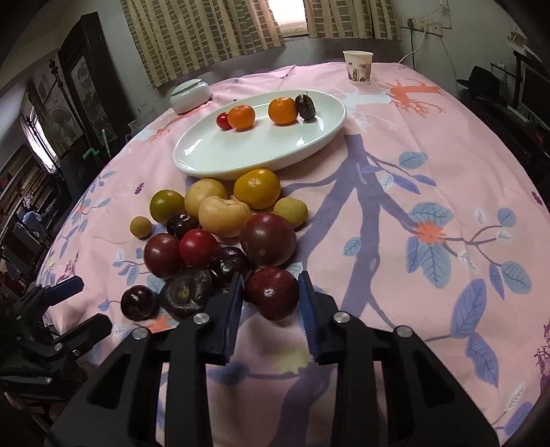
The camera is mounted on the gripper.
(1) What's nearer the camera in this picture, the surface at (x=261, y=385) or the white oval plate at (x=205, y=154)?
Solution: surface at (x=261, y=385)
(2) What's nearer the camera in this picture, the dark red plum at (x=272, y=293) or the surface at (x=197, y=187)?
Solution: dark red plum at (x=272, y=293)
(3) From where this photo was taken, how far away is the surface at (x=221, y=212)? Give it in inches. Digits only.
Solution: 6.5
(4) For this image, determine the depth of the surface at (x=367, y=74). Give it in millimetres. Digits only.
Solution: 364
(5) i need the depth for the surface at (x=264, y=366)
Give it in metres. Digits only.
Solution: 0.098
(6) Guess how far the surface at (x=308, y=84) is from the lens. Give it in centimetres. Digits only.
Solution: 44.6
